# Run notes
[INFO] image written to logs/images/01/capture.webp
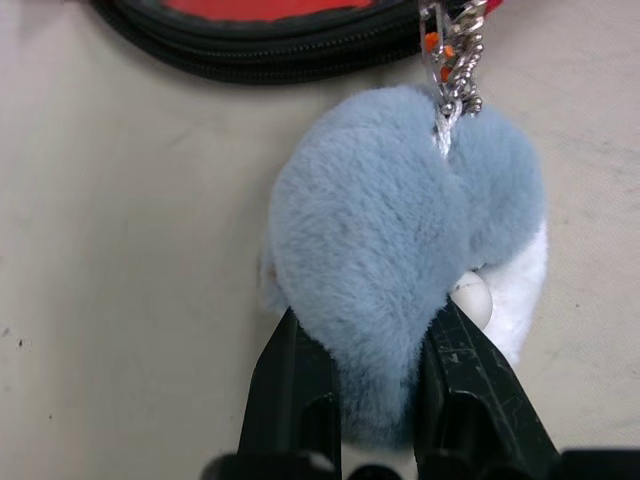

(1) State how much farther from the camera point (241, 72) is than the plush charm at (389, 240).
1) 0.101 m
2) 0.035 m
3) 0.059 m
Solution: 3
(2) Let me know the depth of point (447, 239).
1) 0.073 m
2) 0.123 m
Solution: 1
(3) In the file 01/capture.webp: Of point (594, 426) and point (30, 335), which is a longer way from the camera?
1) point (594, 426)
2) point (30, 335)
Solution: 2
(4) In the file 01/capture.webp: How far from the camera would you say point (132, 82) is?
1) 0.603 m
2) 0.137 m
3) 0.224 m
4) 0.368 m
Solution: 2
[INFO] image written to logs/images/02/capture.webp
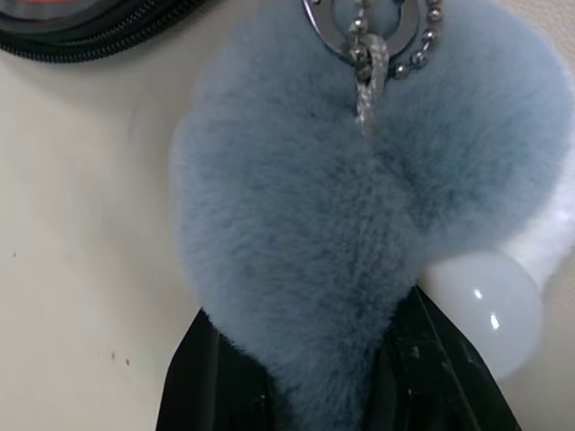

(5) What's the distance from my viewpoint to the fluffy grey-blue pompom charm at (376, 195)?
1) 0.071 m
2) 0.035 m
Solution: 1
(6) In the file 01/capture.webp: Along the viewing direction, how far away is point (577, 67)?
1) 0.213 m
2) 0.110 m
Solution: 2
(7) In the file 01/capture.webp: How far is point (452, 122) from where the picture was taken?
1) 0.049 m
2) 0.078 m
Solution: 2
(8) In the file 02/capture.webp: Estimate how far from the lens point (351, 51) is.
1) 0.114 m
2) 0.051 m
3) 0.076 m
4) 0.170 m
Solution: 3
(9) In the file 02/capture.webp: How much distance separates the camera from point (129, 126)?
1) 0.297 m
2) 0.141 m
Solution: 2
